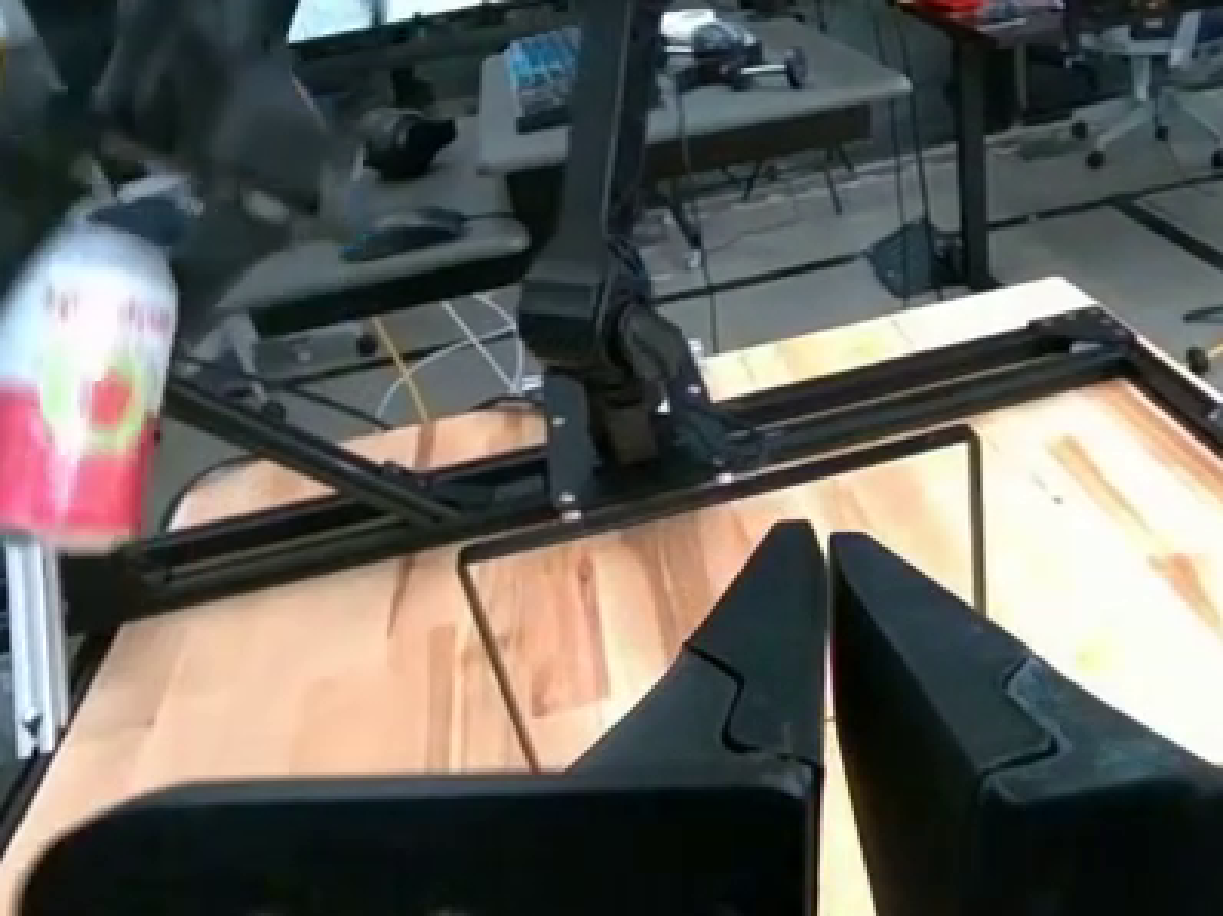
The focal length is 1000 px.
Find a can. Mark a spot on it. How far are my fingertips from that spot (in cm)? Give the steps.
Where the fingertips would meet: at (847, 562), depth ≈ 10.9 cm
Can: at (72, 345), depth ≈ 38.0 cm
Forward = object depth − fingertip depth = 38.0 − 10.9 = 27.1 cm
Right of the fingertips ≈ -27.2 cm
Down from the fingertips ≈ -3.6 cm
Straight-line distance = √(forward² + right² + down²) = √(27.1² + (-27.2)² + (-3.6)²) = 38.6 cm
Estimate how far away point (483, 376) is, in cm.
279.4
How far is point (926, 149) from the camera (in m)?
3.548
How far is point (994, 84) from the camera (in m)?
3.586
